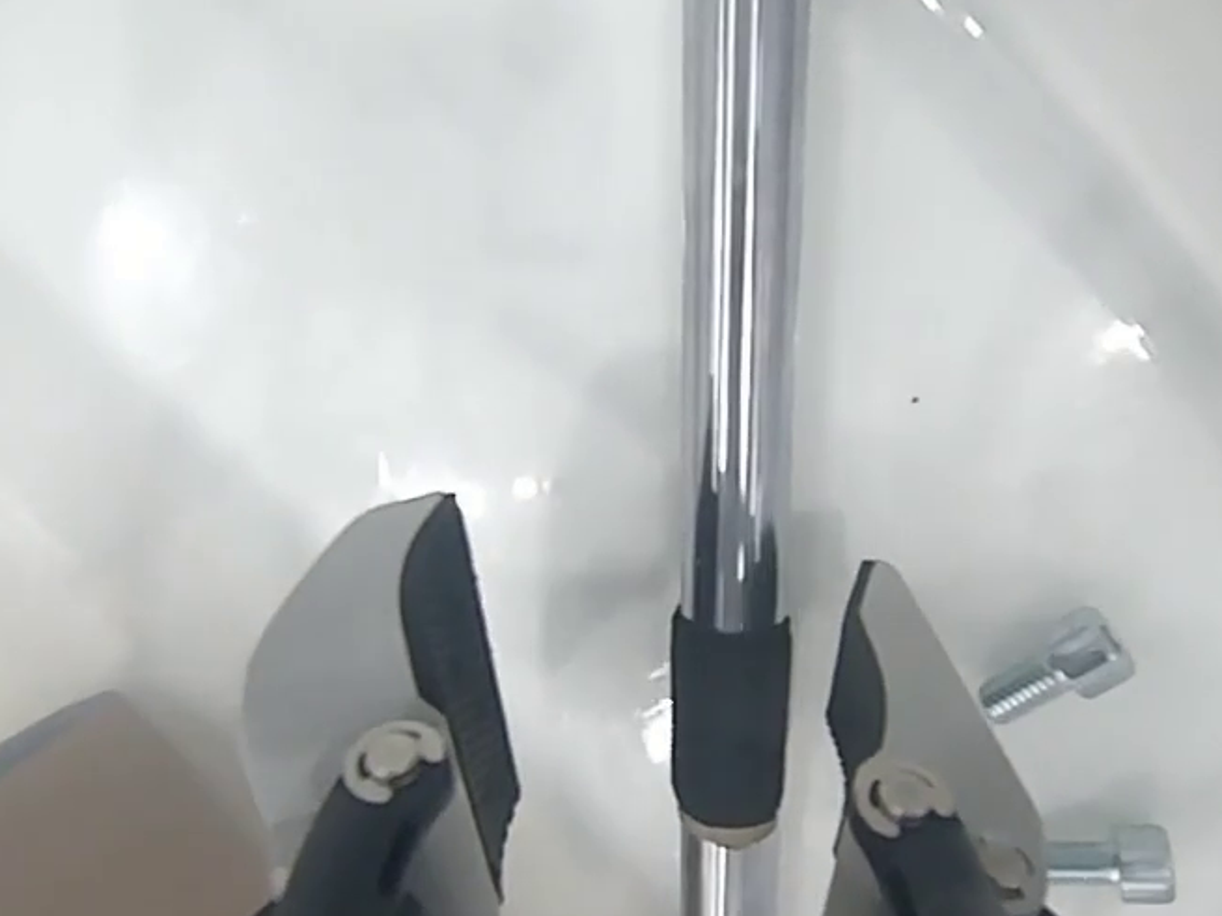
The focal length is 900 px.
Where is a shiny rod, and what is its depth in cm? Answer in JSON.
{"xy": [747, 209], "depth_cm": 12.0}
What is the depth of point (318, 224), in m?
0.136
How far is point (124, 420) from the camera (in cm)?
15.4
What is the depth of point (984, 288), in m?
0.125
